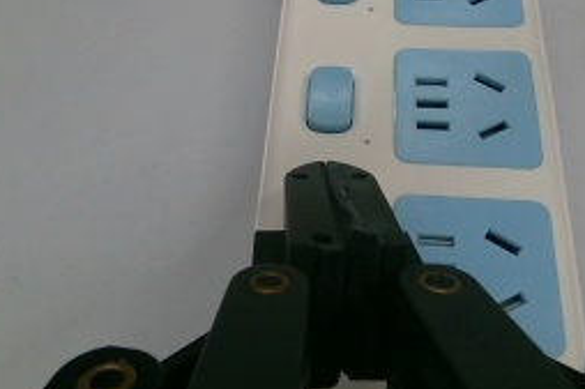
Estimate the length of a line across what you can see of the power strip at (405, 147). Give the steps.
Physical size ≈ 6.9 cm
Edge pixels: (268, 147), (558, 147)
Size in the image = 558 − 268 = 290 px
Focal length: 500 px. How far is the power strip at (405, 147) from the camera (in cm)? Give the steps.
Depth = focal length × physical size ÷ size in the image = 500 × 6.9 ÷ 290 = 11.9 cm
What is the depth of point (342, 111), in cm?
12.3
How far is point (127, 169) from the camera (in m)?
0.155
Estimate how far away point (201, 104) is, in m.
0.163
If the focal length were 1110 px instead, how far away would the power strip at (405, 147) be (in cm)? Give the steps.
Depth = focal length × physical size ÷ size in the image = 1110 × 6.9 ÷ 290 = 26.4 cm
